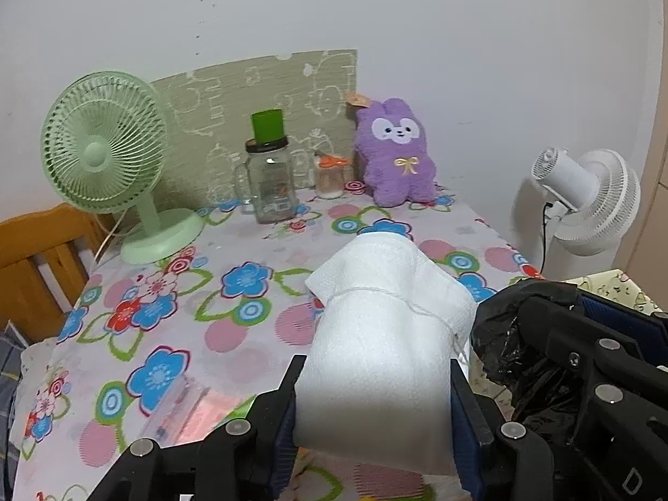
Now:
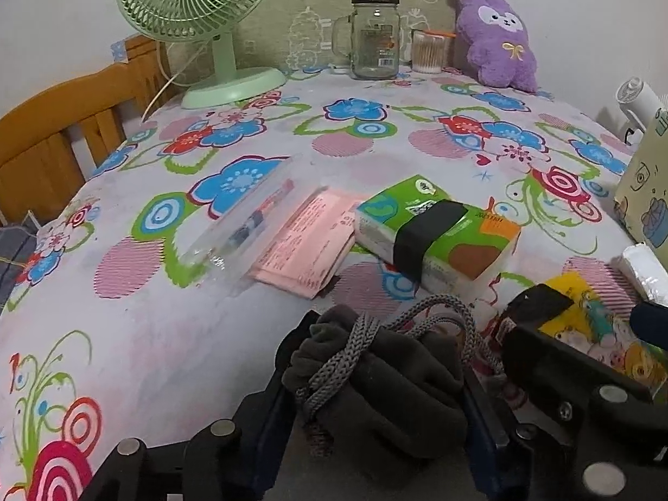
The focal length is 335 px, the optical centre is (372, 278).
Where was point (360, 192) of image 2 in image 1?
[229, 394]
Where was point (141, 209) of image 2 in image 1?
[98, 393]
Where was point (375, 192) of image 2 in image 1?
[238, 394]
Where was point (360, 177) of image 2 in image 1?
[231, 376]
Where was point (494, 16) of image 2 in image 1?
[388, 129]
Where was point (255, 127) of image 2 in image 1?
[170, 305]
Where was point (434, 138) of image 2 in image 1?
[298, 318]
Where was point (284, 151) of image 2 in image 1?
[186, 343]
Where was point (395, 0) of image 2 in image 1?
[283, 143]
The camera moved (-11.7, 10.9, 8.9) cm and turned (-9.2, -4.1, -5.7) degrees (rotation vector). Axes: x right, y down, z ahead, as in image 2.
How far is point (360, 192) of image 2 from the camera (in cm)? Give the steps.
Same point in image 1: (229, 394)
Lens distortion: too large to triangulate
Depth by eye ≈ 22.2 cm
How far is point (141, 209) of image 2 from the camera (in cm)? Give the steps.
Same point in image 1: (98, 393)
Lens distortion: too large to triangulate
Depth by eye ≈ 21.6 cm
